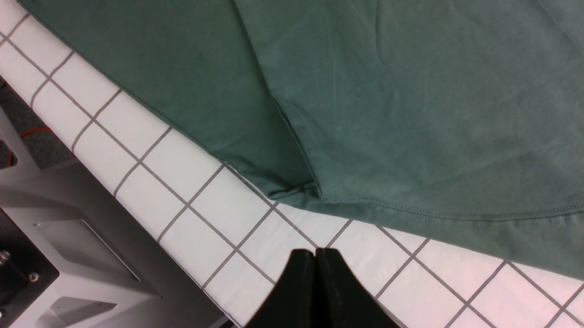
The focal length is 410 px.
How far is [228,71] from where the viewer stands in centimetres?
30.9

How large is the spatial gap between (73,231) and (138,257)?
0.090m

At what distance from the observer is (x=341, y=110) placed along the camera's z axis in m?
0.299

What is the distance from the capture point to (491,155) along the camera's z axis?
0.289m

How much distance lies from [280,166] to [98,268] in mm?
327

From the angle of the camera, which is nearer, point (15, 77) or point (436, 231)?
point (436, 231)

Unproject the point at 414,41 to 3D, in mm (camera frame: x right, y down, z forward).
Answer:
(81, -93, 295)

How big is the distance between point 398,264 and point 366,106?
0.117 metres

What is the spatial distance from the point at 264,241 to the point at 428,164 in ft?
0.432

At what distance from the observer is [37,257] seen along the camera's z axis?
332mm

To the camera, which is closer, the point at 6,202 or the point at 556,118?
the point at 556,118

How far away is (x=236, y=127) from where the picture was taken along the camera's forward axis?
307 millimetres

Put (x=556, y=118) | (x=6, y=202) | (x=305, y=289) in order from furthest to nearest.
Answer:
(x=6, y=202), (x=556, y=118), (x=305, y=289)

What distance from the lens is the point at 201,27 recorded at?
12.27 inches

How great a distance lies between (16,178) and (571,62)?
609 mm

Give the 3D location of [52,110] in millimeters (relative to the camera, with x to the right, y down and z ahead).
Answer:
(-196, -48, 328)

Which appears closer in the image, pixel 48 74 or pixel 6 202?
pixel 48 74

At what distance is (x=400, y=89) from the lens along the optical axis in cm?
29.5

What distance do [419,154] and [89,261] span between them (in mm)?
415

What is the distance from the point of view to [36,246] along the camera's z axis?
33.3cm

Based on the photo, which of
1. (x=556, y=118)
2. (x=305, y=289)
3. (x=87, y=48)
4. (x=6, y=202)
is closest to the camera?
(x=305, y=289)

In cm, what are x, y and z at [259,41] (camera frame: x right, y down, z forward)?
(-3.0, -9.6, 30.5)

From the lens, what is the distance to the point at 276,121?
30.3cm
